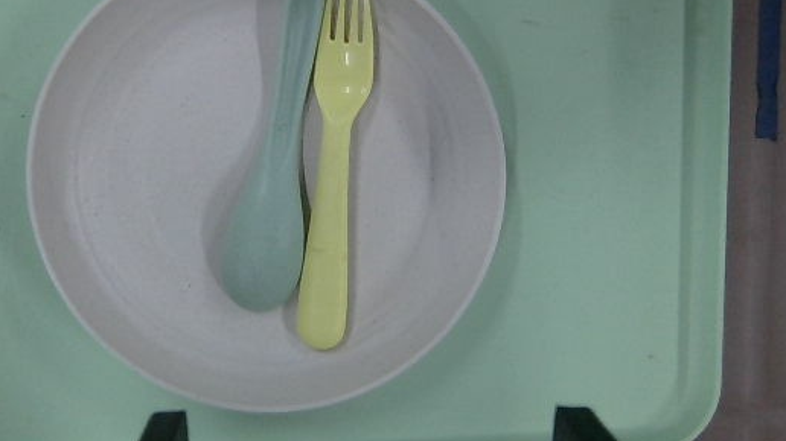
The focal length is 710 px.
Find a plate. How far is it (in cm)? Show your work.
Pixel: (148, 123)
Endpoints: (78, 27), (454, 319)
Size in pixels = sqrt((454 - 78)^2 + (319 - 27)^2) = 476 px
Real size: about 19.8 cm
Depth = focal length * real size / size in pixels = 710 * 19.8 / 476 = 29.5 cm
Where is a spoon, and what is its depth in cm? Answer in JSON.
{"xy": [267, 227], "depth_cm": 31.0}
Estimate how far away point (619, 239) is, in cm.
32.7
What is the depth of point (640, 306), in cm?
33.1
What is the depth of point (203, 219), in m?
0.32
